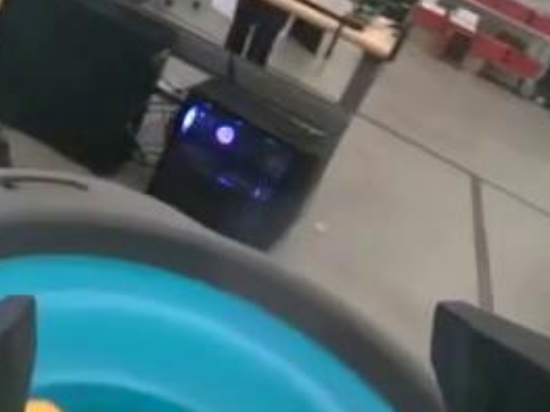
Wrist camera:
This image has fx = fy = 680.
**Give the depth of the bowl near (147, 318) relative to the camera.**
About 0.226 meters.

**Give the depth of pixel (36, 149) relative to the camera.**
About 2.296 meters.

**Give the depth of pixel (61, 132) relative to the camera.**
About 2.315 meters.

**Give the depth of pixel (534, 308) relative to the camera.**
About 3.229 meters.

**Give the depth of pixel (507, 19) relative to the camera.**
About 5.210 meters.

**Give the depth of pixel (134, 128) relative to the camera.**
About 2.381 meters.

